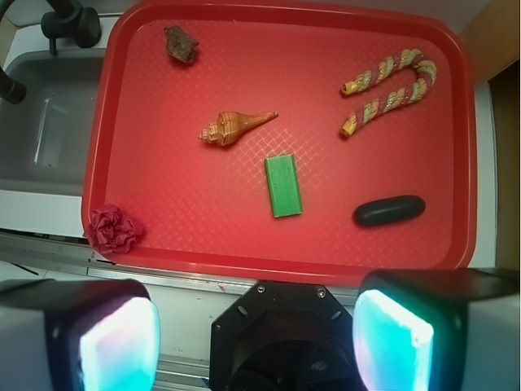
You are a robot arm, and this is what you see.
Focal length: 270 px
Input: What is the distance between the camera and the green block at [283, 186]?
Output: 274mm
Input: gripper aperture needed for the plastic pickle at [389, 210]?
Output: 26mm
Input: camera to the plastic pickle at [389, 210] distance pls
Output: 265mm
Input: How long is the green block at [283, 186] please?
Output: 62mm
